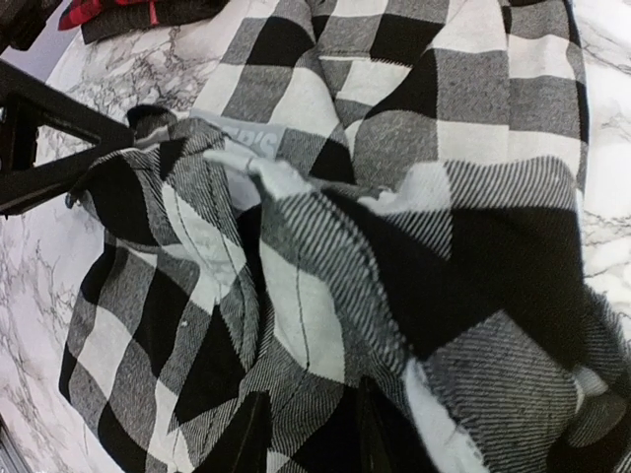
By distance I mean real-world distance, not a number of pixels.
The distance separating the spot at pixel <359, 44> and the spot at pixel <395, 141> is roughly 0.09 m.
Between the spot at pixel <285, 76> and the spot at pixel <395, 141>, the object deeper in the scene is the spot at pixel <285, 76>.
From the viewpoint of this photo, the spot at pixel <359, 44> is 0.18 m away.
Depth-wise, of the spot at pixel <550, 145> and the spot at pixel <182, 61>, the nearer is the spot at pixel <550, 145>.
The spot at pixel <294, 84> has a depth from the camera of 0.16 m.
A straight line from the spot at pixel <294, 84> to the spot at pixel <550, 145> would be 0.13 m long.
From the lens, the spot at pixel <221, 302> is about 0.13 m away.
